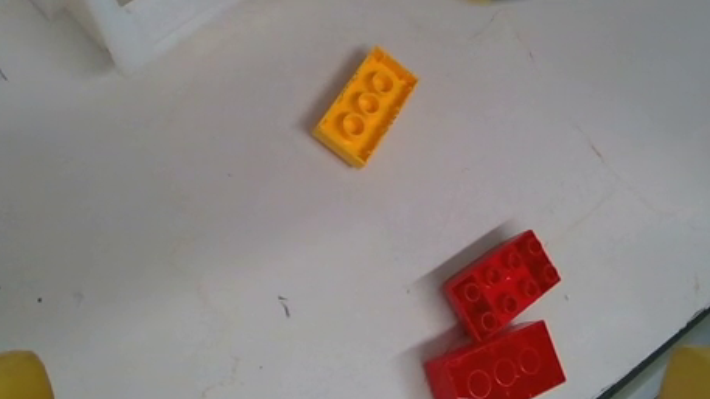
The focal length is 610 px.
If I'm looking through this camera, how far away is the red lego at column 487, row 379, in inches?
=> Relative to the camera, the red lego at column 487, row 379 sits at a depth of 11.3 inches.
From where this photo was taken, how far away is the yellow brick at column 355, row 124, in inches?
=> Looking through the camera, the yellow brick at column 355, row 124 is about 12.5 inches away.
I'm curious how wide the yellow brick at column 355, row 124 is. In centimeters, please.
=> Side to side, the width of the yellow brick at column 355, row 124 is about 3.0 centimeters.
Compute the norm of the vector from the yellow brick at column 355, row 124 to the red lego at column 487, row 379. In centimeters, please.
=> The distance separating the yellow brick at column 355, row 124 and the red lego at column 487, row 379 is roughly 13.9 centimeters.
